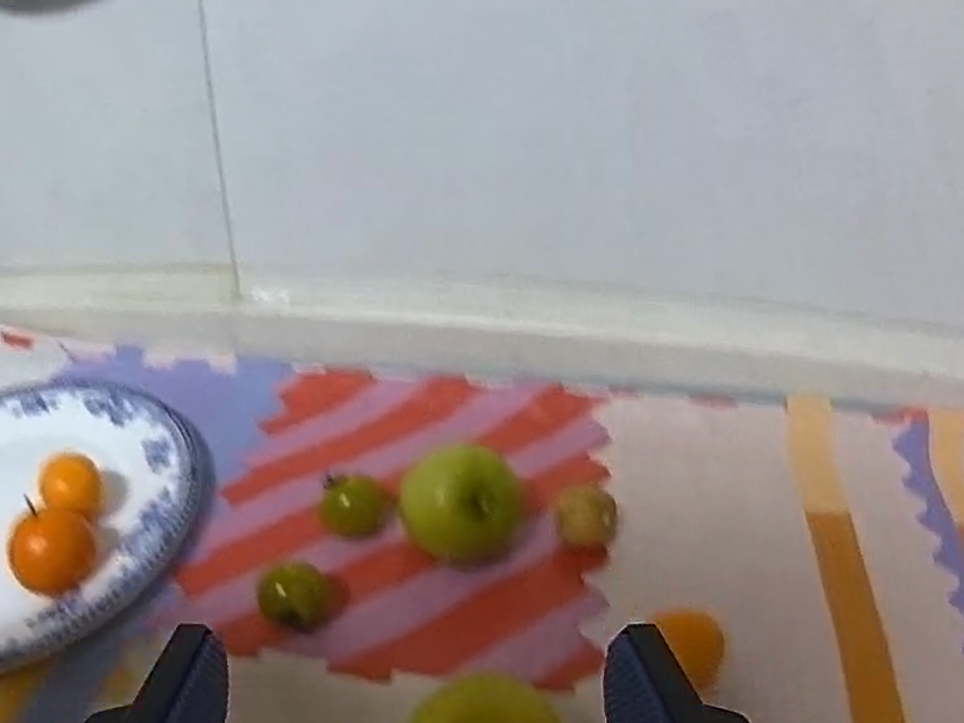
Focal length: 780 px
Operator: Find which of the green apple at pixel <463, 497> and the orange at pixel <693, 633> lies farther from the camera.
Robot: The green apple.
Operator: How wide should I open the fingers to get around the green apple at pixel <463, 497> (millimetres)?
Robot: Approx. 50 mm.
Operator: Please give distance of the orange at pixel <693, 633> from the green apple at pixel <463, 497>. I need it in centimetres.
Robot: Approx. 10.2 cm.
